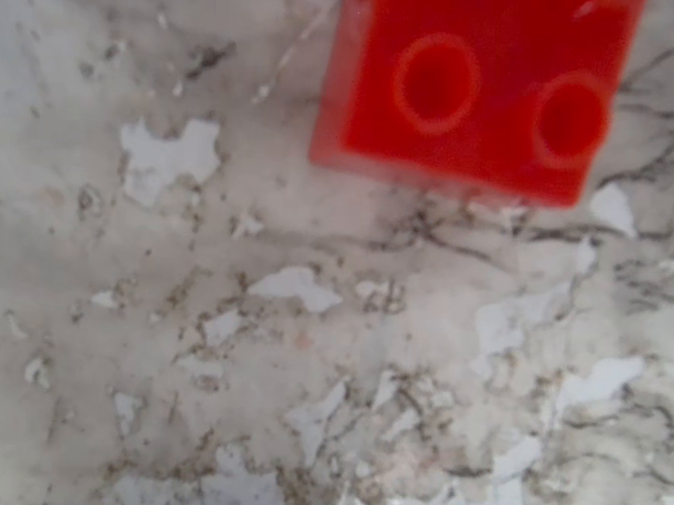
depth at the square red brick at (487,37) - 7 cm
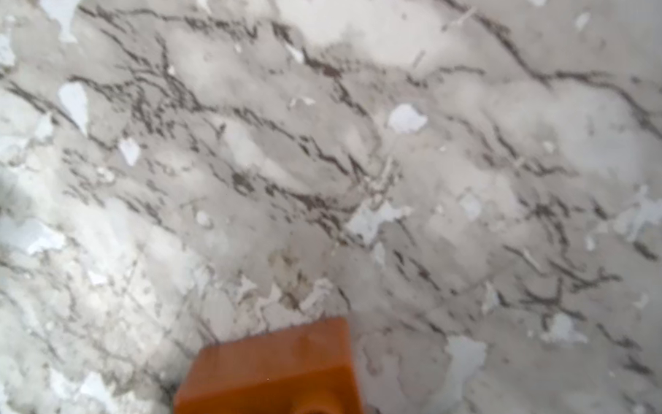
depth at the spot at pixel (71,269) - 10 cm
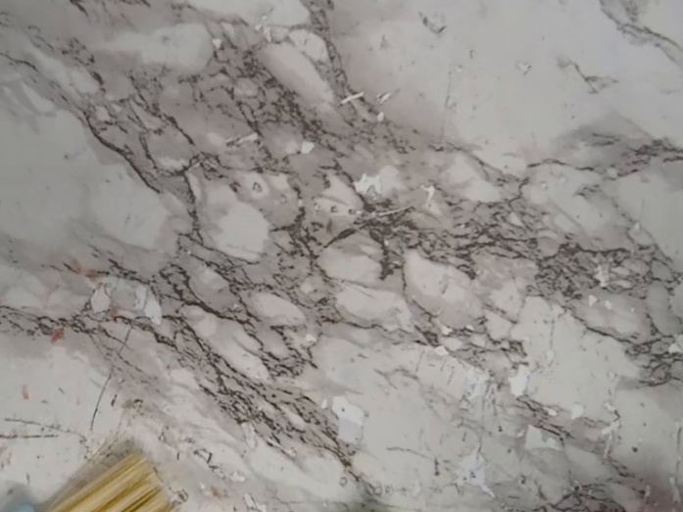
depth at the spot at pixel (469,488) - 29 cm
